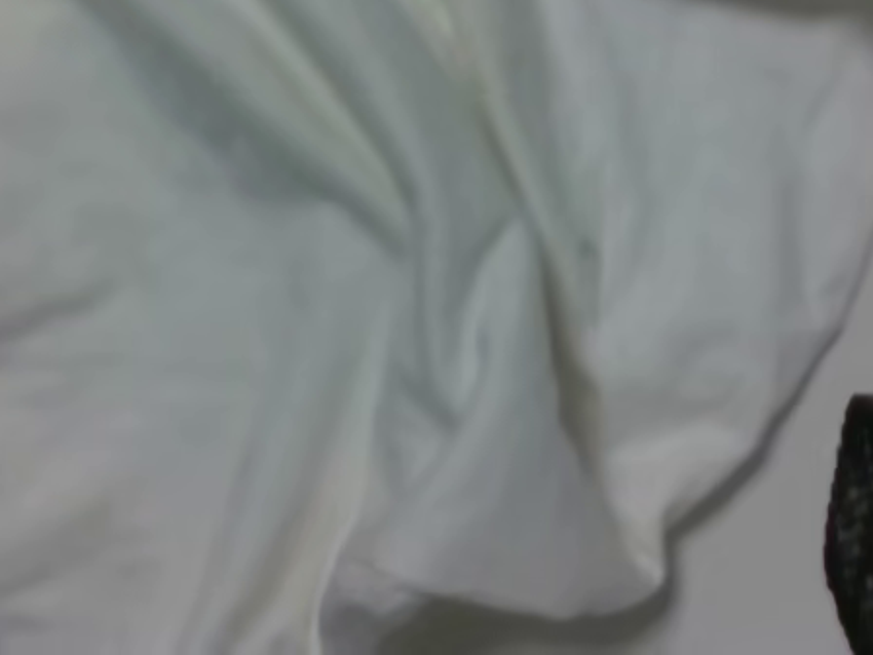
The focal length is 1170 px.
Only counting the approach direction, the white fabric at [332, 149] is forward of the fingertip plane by 0.16m.
